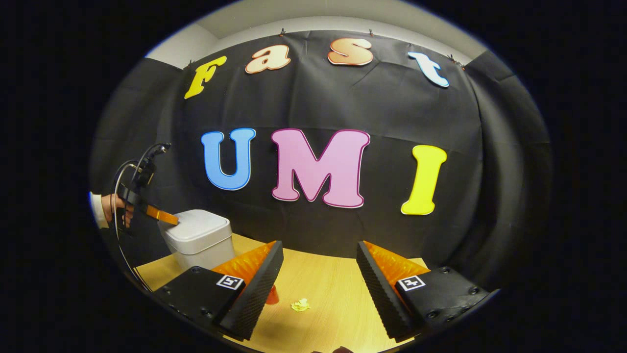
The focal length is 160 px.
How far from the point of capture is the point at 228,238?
37.3 cm

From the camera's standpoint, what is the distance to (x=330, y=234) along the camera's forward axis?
2.010 ft

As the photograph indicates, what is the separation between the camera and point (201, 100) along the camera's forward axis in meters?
0.525

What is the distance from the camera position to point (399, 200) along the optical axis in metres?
0.513

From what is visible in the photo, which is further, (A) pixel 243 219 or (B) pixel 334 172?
(A) pixel 243 219

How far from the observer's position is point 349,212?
56.4cm

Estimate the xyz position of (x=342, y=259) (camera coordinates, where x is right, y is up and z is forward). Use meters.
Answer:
(0.127, -0.412, 0.631)

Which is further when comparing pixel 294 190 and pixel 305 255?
pixel 305 255

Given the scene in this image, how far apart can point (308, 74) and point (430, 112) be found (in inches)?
20.20

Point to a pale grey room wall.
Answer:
(313, 22)

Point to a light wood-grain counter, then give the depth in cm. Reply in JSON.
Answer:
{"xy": [333, 289], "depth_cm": 42.8}

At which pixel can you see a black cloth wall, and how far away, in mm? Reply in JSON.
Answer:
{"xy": [392, 122], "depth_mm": 472}

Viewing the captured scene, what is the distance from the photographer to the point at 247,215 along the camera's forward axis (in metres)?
0.674

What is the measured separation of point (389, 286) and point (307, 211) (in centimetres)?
54.3

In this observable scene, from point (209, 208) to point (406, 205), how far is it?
3.028 ft

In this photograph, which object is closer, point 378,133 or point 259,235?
point 378,133

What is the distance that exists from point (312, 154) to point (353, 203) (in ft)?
0.815

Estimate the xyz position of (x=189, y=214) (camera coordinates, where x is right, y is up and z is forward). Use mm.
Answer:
(-405, -124, 374)

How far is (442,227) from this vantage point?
0.495m

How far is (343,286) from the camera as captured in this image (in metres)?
0.444
